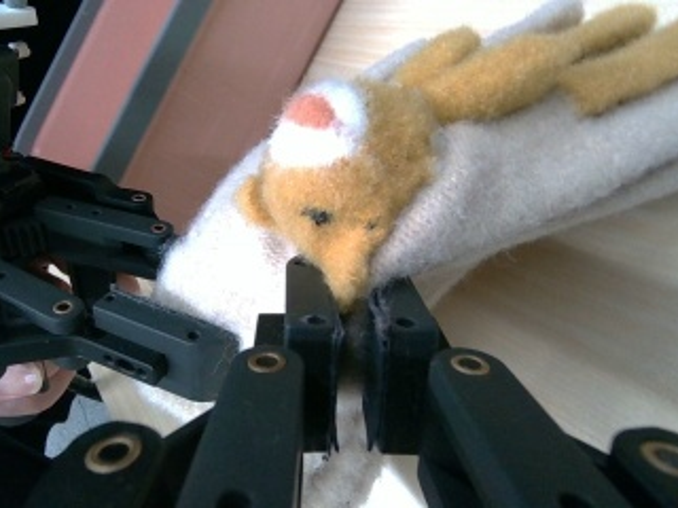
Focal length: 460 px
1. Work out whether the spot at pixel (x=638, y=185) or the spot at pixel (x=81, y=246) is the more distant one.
the spot at pixel (x=81, y=246)
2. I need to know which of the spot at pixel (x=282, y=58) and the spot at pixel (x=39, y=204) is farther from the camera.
the spot at pixel (x=282, y=58)
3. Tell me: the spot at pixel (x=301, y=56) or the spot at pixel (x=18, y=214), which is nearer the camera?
the spot at pixel (x=18, y=214)
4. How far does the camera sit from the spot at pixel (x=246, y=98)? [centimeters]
25.5 cm
